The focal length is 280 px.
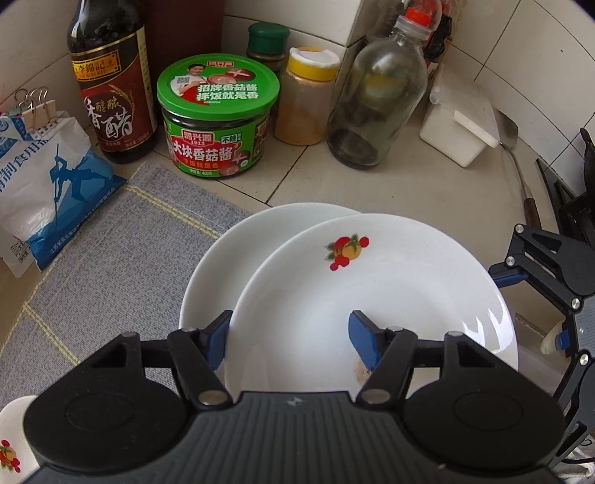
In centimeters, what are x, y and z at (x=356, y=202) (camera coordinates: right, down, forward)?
(5.8, -4.6, 25.7)

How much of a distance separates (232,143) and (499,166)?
0.450 meters

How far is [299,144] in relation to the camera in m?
0.277

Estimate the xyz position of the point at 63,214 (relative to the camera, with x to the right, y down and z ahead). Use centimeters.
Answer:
(-18.2, -2.9, 16.1)

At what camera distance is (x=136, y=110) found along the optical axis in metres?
0.189

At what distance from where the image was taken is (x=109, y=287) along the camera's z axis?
17.4 cm

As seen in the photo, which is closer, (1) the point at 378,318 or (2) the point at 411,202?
(1) the point at 378,318

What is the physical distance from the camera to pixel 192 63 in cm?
19.4

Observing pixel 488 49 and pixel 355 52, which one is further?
pixel 488 49

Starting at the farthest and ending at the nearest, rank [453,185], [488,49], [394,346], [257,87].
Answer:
[488,49] > [453,185] > [257,87] > [394,346]

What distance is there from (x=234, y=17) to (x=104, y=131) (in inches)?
7.53

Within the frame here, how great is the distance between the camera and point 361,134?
0.793 feet

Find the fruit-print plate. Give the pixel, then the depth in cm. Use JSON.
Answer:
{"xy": [372, 298], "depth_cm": 16.2}

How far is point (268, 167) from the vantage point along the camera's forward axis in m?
0.257

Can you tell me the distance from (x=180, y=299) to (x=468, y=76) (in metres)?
0.735

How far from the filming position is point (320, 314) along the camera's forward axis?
6.08 inches

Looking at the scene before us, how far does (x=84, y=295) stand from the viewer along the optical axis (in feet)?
0.544

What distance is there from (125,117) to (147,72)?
0.143 feet
